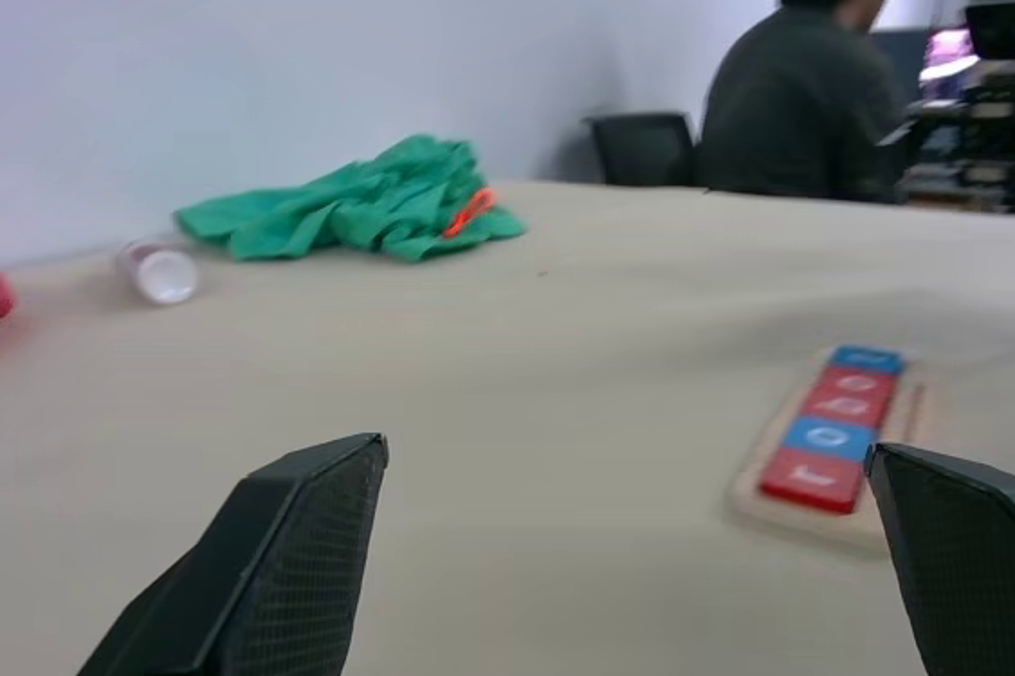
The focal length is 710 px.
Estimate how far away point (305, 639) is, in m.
0.072
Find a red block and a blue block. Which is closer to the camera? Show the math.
Red block: pixel (806, 478), depth ~ 24.6 cm
Blue block: pixel (851, 356), depth ~ 35.2 cm
Depths: 24.6 < 35.2
Closer: red block
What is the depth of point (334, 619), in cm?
8.0
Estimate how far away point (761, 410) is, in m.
0.333
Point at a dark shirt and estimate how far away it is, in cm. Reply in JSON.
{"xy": [803, 107], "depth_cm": 98.1}
